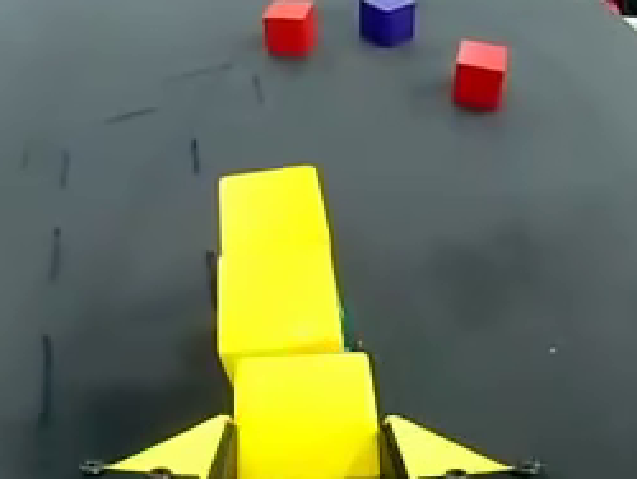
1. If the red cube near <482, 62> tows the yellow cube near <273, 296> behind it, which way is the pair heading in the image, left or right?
Right.
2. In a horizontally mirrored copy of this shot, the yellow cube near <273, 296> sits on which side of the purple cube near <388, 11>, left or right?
Right.
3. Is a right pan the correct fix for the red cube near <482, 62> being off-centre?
Yes.
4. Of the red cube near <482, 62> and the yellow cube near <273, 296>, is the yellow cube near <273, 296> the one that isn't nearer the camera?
No.
